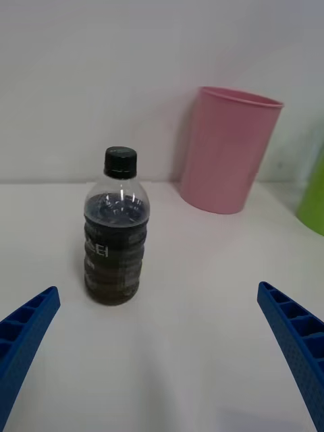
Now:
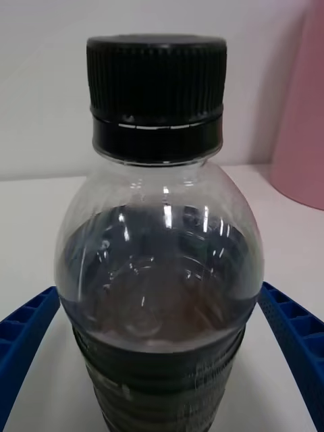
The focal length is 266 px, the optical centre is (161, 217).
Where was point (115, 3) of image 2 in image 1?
[85, 79]
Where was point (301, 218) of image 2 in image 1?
[193, 214]
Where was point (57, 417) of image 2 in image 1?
[63, 293]
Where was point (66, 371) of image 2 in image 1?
[63, 279]
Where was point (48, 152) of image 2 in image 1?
[27, 165]
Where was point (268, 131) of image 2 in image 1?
[179, 161]
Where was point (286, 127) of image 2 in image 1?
[187, 161]
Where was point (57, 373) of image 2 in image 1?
[58, 279]
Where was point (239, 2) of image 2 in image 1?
[160, 87]
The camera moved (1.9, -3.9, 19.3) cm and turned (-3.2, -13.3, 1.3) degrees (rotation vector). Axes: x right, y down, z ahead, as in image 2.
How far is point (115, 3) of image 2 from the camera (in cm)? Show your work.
Same point in image 1: (85, 79)
Lens distortion: small
Without the rotation = (85, 79) rotated by (3.2, 13.3, -1.3) degrees = (144, 67)
Parallax in y = 67 - 3 = 64 px
Pixels from centre = 67 - 217 = -150 px
Depth = (focal length * move down - pixels from centre * move ahead) / parallax = (266 * (-3.9) - (-150) * 19.3) / 64 = (-1037.4 - (-2895)) / 64 = 1857.6 / 64 = 29.0 cm
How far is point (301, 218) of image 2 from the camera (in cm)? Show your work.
Same point in image 1: (193, 214)
Lens distortion: small
Without the rotation = (193, 214) rotated by (3.2, 13.3, -1.3) degrees = (259, 197)
Parallax in x = 259 - 301 = -42 px
Pixels from centre = 259 - 161 = 98 px
Depth = (focal length * move right - pixels from centre * move ahead) / parallax = (266 * 1.9 - 98 * 19.3) / (-42) = (505.4 - 1891.4) / (-42) = -1386 / (-42) = 33.0 cm
